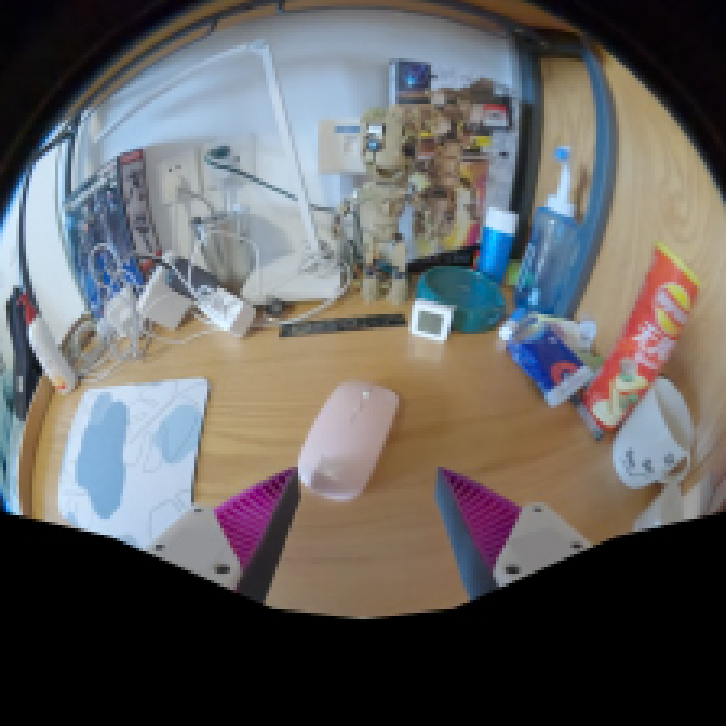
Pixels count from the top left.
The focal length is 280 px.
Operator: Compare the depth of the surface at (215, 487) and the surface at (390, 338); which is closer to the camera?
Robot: The surface at (215, 487)
